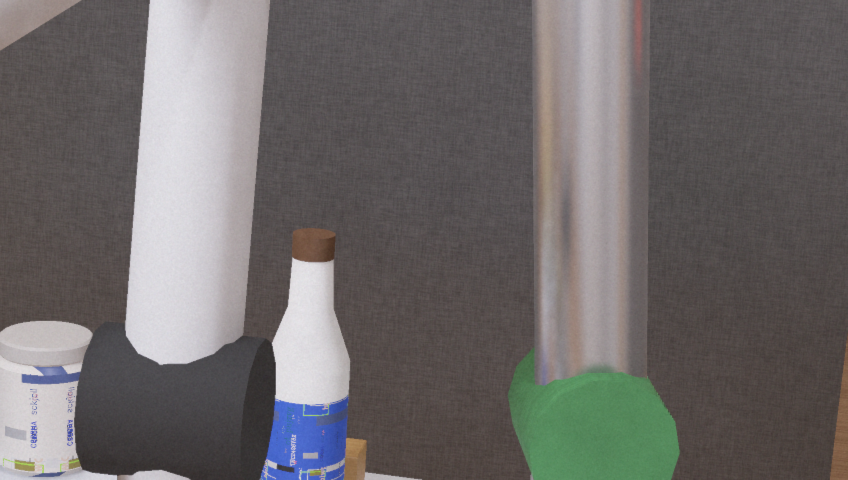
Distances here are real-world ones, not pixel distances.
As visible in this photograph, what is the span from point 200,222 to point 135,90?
2.734ft

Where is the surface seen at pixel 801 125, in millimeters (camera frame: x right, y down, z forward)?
(345, -105, 1762)

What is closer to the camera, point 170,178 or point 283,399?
point 170,178

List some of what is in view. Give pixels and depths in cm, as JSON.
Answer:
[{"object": "jar", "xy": [40, 396], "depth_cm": 147.1}]

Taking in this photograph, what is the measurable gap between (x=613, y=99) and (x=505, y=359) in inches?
26.72

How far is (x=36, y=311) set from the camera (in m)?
1.956

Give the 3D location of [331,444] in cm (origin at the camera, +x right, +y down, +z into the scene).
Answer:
(-6.6, 14.5, 136.8)

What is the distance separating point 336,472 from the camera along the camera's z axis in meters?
1.379

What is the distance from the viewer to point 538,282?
1283 millimetres

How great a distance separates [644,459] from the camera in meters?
1.273

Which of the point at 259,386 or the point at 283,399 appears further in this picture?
the point at 283,399

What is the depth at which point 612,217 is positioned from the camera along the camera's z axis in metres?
1.246

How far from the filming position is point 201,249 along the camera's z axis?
1.073 meters

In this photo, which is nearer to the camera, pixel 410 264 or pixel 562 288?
pixel 562 288

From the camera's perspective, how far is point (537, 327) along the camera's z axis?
1293 millimetres

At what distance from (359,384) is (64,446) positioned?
0.471 m

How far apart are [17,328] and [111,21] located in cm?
45.4

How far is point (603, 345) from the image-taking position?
1268mm
